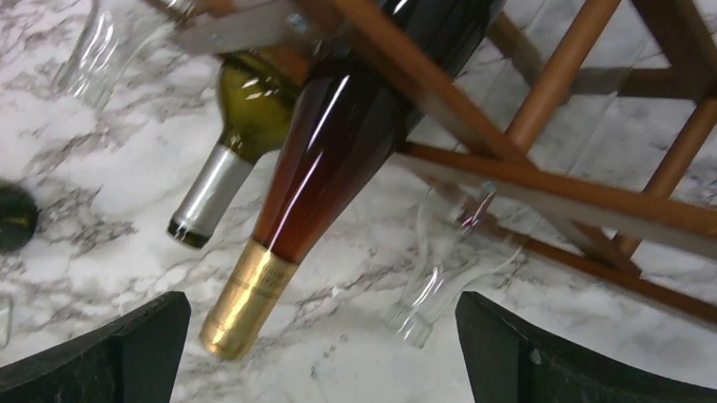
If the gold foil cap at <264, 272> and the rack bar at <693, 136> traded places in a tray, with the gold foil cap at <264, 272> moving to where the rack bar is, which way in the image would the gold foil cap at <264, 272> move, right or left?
right
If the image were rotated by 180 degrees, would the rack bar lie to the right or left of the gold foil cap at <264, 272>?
left
